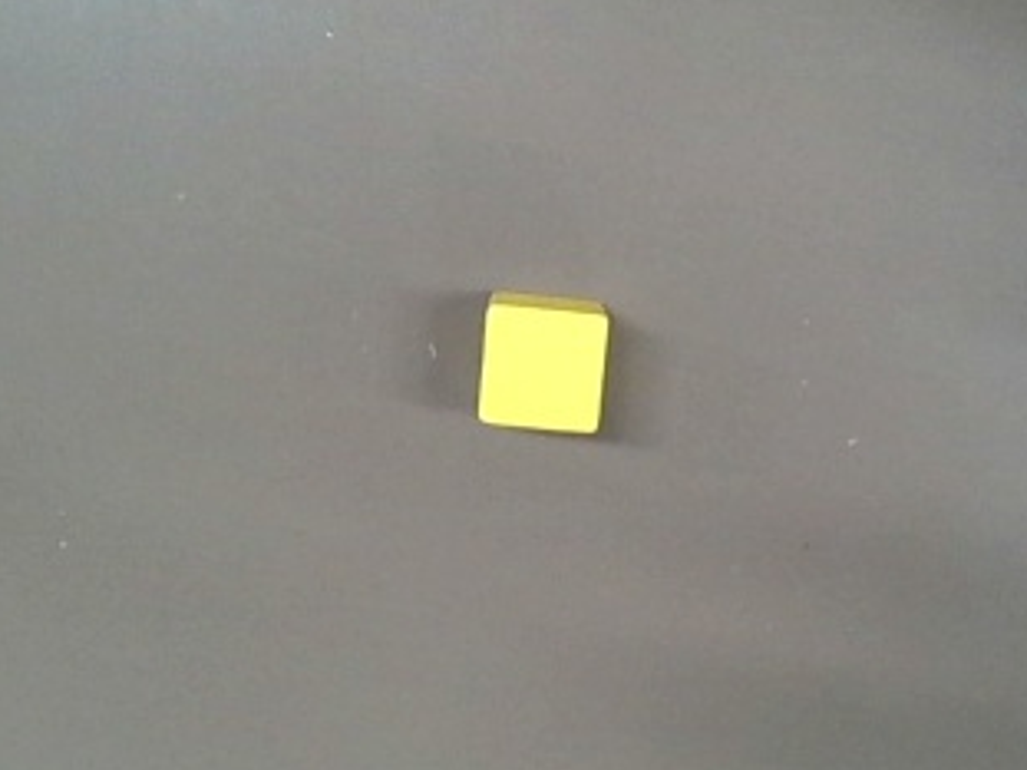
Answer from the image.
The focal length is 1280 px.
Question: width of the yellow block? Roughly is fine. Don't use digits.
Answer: five centimetres

